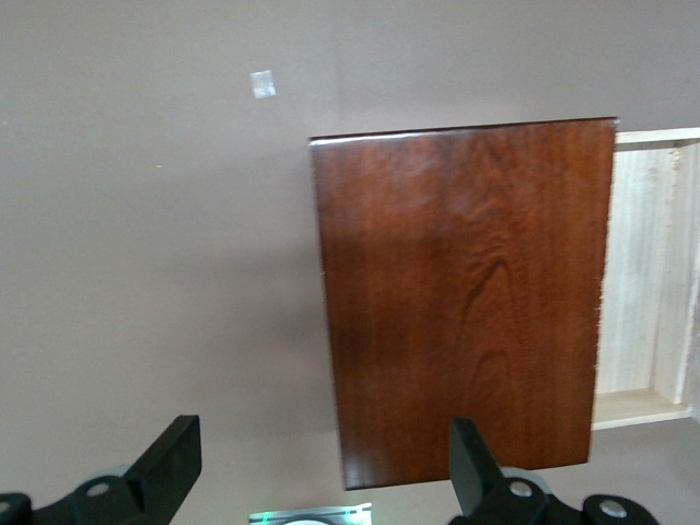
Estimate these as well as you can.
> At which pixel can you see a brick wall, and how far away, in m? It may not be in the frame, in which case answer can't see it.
can't see it
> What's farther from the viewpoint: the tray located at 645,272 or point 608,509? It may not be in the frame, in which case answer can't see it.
The tray located at 645,272.
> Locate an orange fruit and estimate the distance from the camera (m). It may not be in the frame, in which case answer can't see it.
can't see it
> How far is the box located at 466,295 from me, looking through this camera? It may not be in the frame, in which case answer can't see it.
0.379 metres.
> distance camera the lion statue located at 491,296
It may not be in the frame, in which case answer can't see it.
can't see it
